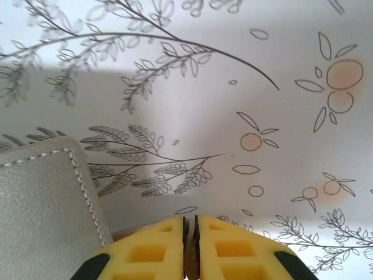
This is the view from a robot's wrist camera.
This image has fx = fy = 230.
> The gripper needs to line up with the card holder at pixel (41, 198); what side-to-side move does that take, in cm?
About 5 centimeters left, I think.
